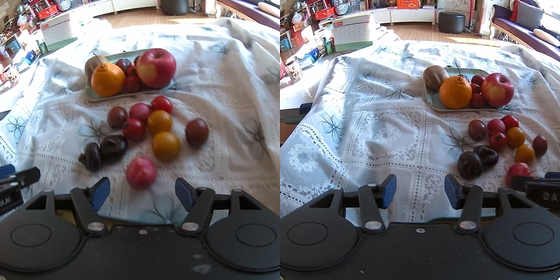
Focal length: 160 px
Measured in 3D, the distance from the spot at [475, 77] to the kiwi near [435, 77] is 10 cm.
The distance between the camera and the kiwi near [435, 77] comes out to 33 cm.
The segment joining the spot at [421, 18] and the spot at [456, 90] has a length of 262 cm.
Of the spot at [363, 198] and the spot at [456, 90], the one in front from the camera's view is the spot at [363, 198].
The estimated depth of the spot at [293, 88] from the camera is 62 cm.
